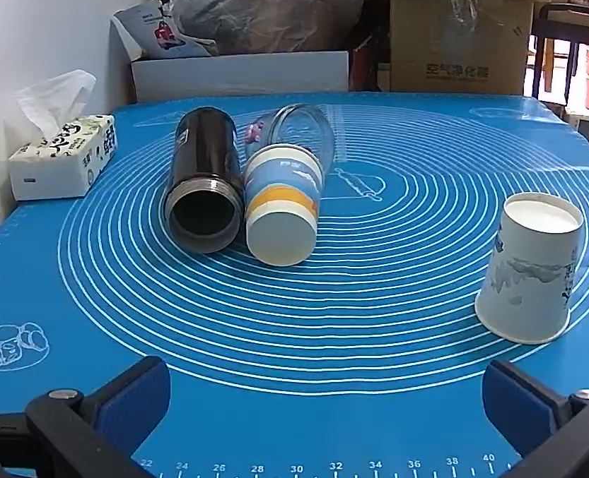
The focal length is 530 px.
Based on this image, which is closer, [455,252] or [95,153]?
[455,252]

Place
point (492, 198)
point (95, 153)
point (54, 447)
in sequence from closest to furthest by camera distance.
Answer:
point (54, 447), point (492, 198), point (95, 153)

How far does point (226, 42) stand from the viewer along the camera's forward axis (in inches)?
31.75

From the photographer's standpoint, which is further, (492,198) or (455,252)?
(492,198)

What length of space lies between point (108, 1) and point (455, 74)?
22.74 inches

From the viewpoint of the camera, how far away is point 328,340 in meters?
0.321

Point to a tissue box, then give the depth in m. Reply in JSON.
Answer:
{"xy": [63, 159], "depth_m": 0.496}

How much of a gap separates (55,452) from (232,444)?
192 mm

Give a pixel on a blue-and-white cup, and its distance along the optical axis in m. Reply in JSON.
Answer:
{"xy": [283, 207], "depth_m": 0.369}

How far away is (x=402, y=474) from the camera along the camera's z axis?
23.3 centimetres

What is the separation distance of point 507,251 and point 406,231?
139mm

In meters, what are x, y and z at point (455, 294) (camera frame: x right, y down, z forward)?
(0.111, 0.039, 0.353)

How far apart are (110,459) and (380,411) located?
8.53 inches

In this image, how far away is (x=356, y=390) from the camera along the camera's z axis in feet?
0.933

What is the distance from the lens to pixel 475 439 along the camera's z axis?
247mm

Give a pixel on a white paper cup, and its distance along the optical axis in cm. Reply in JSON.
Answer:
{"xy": [531, 267], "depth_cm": 28.3}

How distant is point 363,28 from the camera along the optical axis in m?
0.886

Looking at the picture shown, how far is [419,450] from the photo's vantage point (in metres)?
0.244

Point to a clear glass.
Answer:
(303,129)

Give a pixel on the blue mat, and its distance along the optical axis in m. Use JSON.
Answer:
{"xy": [399, 414], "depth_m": 0.267}

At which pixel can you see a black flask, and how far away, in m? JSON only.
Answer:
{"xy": [202, 182], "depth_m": 0.389}

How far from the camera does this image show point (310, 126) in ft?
1.636

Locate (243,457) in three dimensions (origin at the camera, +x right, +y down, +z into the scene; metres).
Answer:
(-0.027, 0.110, 0.249)
